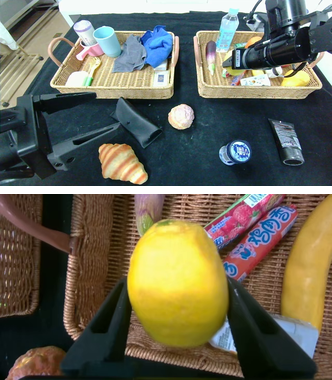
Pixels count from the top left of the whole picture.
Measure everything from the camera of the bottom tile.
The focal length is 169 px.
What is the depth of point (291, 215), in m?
0.164
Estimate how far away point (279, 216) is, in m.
0.166
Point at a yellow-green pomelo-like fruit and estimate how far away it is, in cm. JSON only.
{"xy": [176, 282], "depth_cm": 8.8}
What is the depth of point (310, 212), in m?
0.181
